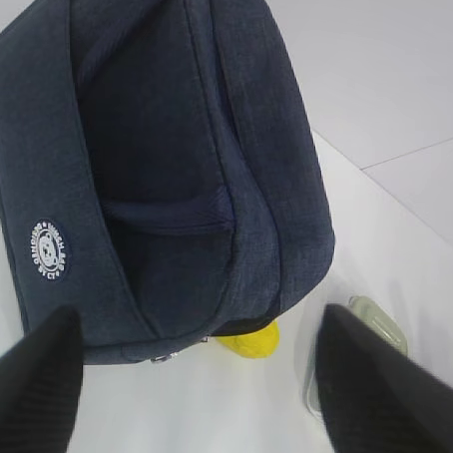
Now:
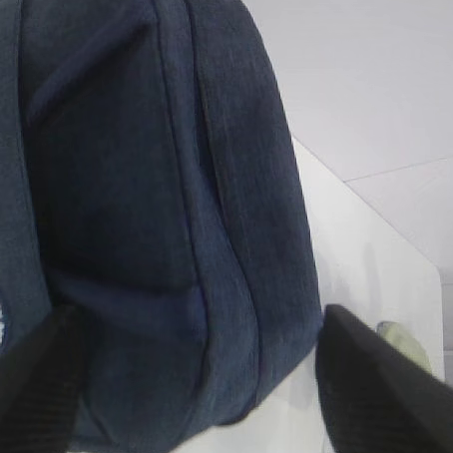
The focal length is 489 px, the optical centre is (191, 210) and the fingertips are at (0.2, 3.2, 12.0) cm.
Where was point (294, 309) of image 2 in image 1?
[310, 233]
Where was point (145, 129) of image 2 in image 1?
[175, 72]
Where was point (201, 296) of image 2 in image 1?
[227, 194]
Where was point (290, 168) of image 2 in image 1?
[300, 113]
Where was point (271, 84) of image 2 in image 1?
[280, 45]
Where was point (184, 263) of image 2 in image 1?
[212, 170]
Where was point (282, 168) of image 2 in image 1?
[293, 113]
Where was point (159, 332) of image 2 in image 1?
[195, 228]
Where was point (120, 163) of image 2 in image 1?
[156, 105]
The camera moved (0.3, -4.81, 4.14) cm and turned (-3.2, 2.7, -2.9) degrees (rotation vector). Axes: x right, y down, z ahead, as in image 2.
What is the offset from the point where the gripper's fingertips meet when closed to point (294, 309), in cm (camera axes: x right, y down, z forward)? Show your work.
In image 1: (310, 233)
Lens distortion: small
With the camera's turn undone = (310, 233) rotated by (3.2, -2.7, 2.9) degrees = (285, 211)
Disparity in y = 211 - 309 = -98 px
Pixels from centre = 211 - 210 = 1 px
Depth = (focal length * move down - pixels from centre * move ahead) / disparity = (489 * (-4.81) - 1 * 4.14) / (-98) = (-2352.09 - 4.14) / (-98) = -2356.23 / (-98) = 24.0 cm
Right of the camera = (x - centre x) * depth / focal length = (294 - 191) * 24.0 / 489 = 5.1 cm
Down from the camera = (y - centre y) * depth / focal length = (309 - 210) * 24.0 / 489 = 4.9 cm
From the fingertips = (right, down, depth) - fingertips = (5.1, 4.9, 24.0) - (0.2, 3.2, 12.0) = (4.9, 1.7, 12.0) cm
Is that point where the fingertips would close? no
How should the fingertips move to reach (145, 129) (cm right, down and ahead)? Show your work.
In image 1: (175, 72)
Lens distortion: small
With the camera's turn undone = (175, 72) rotated by (3.2, -2.7, 2.9) degrees = (159, 40)
Disparity in y = 40 - 129 = -89 px
Pixels from centre = 40 - 210 = -170 px
Depth = (focal length * move down - pixels from centre * move ahead) / disparity = (489 * (-4.81) - (-170) * 4.14) / (-89) = (-2352.09 - (-703.8)) / (-89) = -1648.29 / (-89) = 18.5 cm
Right of the camera = (x - centre x) * depth / focal length = (145 - 191) * 18.5 / 489 = -1.7 cm
Down from the camera = (y - centre y) * depth / focal length = (129 - 210) * 18.5 / 489 = -3.1 cm
From the fingertips = (right, down, depth) - fingertips = (-1.7, -3.1, 18.5) - (0.2, 3.2, 12.0) = (-1.9, -6.3, 6.5) cm
Is that point where the fingertips would close? no
